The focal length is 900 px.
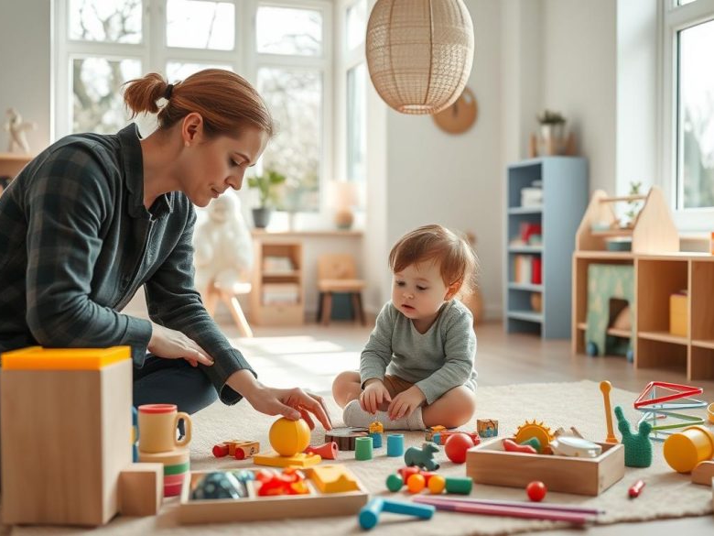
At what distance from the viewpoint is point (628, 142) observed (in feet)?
16.1

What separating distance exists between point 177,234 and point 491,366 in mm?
2146

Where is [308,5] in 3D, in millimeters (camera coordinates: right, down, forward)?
(-375, -2010, 6964)

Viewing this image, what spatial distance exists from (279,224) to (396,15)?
10.5ft

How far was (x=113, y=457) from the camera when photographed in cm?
154

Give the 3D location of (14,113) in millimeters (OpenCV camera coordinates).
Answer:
(-1971, -890, 5283)

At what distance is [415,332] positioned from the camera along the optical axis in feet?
8.19

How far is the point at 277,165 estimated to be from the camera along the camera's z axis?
22.8ft

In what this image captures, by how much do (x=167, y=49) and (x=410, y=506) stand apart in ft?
18.3

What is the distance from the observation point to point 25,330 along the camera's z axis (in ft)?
5.94

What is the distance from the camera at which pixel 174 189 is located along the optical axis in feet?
6.15

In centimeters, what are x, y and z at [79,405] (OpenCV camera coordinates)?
(-45, 22, 147)

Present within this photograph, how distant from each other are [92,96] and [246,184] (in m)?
1.23

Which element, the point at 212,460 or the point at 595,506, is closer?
the point at 595,506

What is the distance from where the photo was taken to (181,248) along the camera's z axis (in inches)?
82.8

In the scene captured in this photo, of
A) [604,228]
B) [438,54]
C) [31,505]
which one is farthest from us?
[604,228]

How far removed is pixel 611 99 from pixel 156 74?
3602mm

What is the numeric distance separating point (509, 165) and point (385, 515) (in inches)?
165

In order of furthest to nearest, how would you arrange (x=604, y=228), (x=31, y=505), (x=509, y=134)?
(x=509, y=134) > (x=604, y=228) > (x=31, y=505)

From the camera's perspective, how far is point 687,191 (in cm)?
467

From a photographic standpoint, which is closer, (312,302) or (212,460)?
(212,460)

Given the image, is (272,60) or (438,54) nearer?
(438,54)

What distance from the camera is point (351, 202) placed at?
6521 millimetres
